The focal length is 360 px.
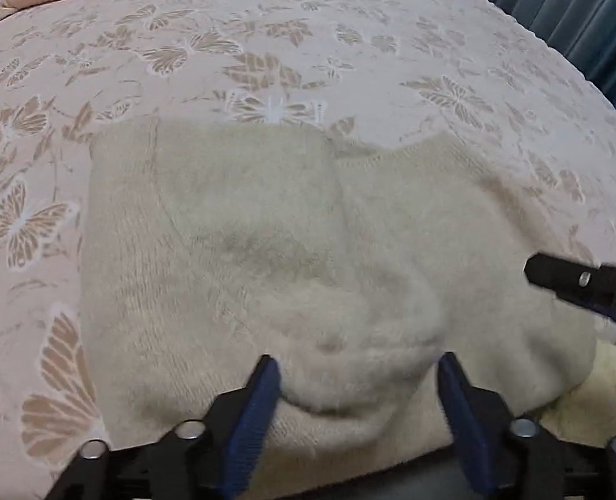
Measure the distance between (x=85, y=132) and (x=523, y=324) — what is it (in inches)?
17.35

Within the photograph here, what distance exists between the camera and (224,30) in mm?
475

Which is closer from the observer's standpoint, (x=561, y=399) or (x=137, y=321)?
(x=137, y=321)

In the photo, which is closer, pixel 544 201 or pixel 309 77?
pixel 544 201

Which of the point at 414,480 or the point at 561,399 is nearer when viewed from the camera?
the point at 414,480

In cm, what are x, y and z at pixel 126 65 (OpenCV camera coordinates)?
(-25.6, -25.1, 39.4)

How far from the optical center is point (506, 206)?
0.909 feet

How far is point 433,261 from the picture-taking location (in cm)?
23.4

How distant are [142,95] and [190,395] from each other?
361 millimetres

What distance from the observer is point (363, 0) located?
0.683m

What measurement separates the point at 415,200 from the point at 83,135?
0.339m

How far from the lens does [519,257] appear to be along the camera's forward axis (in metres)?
0.251

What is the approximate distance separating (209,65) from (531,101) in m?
0.559

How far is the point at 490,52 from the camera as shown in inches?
25.44

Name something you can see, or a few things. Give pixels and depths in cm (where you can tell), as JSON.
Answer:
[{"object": "bed", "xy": [299, 36], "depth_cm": 48.8}, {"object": "cream knitted garment", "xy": [264, 261]}]

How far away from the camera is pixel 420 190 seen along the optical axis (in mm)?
283

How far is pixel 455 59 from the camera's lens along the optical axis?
1.825ft

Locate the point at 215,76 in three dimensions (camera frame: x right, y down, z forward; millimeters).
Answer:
(-118, -211, 390)
